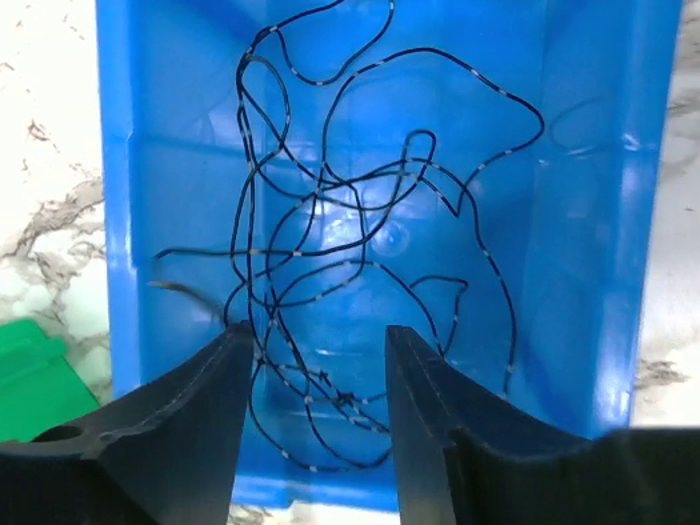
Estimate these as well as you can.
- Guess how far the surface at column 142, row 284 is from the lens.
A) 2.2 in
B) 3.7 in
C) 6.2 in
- C
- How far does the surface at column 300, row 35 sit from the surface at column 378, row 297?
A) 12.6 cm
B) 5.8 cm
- A
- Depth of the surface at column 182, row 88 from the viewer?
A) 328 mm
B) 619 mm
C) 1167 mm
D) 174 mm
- D
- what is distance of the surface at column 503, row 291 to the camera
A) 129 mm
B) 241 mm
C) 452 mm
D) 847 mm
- B
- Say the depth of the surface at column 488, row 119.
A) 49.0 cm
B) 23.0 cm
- B
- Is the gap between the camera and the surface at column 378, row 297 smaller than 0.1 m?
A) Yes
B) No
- B
